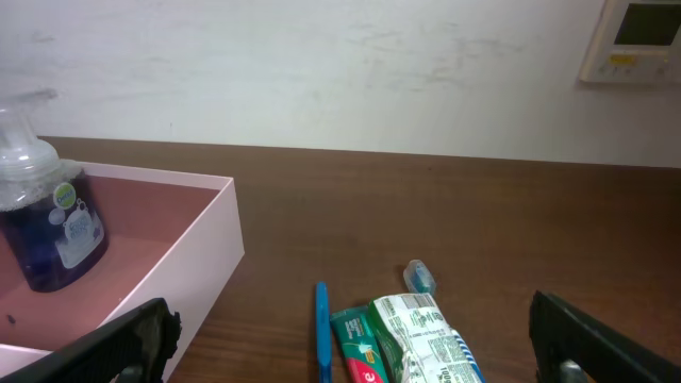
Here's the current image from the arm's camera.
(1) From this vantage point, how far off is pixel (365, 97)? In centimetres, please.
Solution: Close to 57.4 cm.
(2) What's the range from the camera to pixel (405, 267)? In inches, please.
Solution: 14.2 in.
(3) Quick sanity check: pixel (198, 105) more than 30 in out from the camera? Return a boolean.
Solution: False
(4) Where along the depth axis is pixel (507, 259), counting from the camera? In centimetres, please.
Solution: Its depth is about 37.6 cm.
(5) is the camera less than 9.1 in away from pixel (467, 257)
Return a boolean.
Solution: False
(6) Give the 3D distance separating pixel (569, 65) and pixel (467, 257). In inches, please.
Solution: 14.5 in or so.
